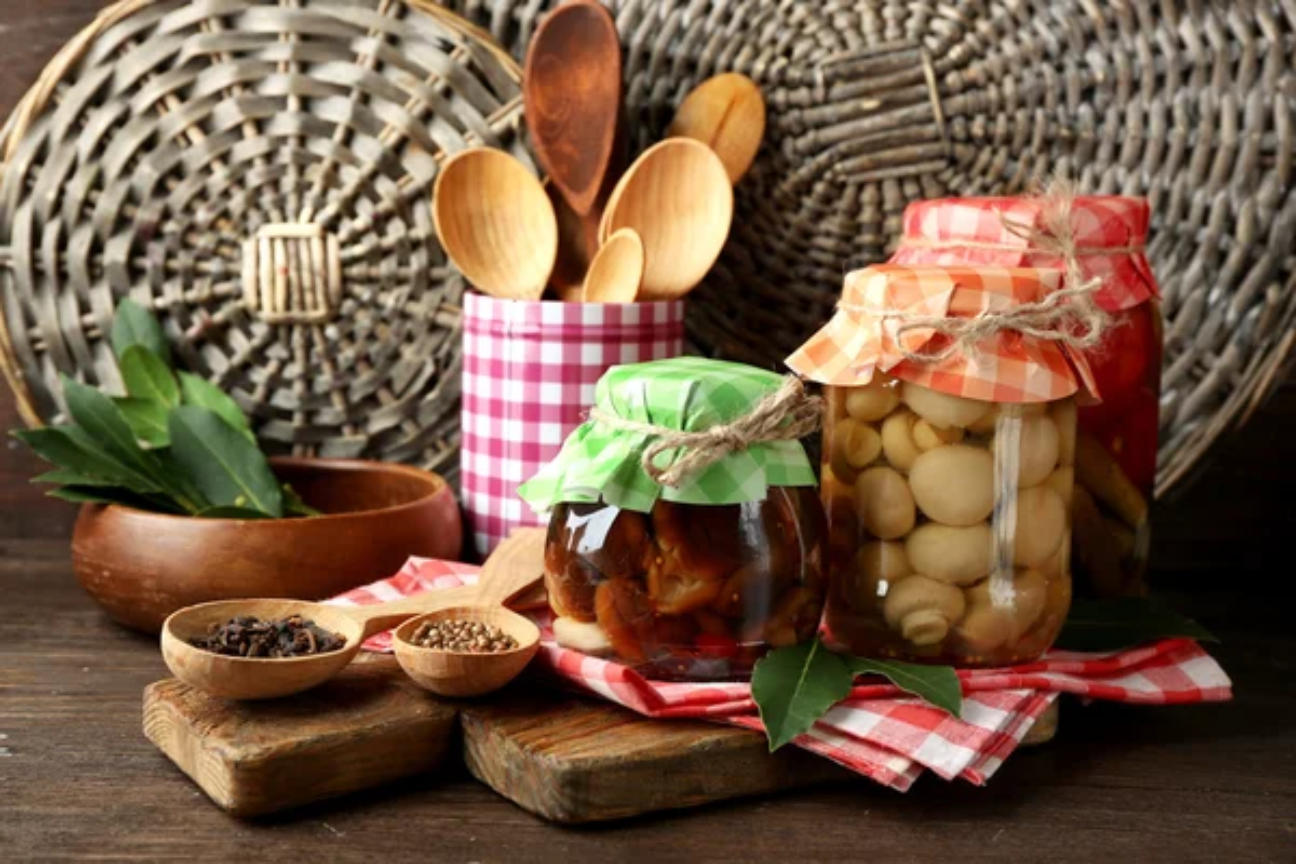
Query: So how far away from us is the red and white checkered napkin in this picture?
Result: 74.6cm
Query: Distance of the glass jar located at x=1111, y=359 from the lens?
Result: 84.7cm
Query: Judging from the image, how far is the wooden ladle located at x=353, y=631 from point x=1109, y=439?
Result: 32.1cm
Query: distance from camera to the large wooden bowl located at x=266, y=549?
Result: 86.3cm
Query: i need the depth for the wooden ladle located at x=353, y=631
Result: 77.0cm
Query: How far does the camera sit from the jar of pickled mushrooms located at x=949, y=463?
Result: 76.0cm
